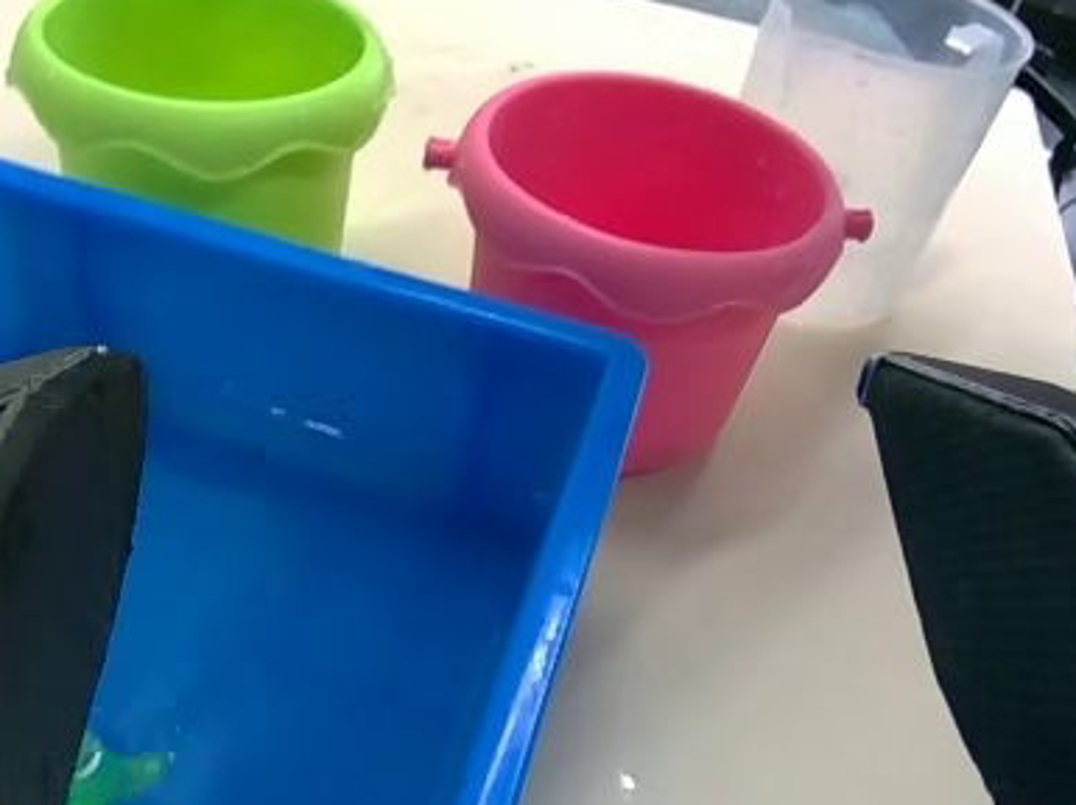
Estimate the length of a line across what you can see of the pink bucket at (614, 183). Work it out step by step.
Physical size ≈ 11.1 cm
Opposite edges: (529, 81), (758, 356)
Size in the image = √((758 - 529)² + (356 - 81)²) = 358 px
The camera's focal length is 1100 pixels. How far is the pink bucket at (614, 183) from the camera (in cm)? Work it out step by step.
Distance = focal length · physical size / size in the image = 1100 · 11.1 / 358 = 34.1 cm
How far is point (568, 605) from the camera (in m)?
0.22
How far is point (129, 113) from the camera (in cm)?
31.5
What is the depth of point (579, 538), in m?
0.23
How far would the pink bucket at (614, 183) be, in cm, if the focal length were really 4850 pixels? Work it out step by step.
Distance = focal length · physical size / size in the image = 4850 · 11.1 / 358 = 150.4 cm
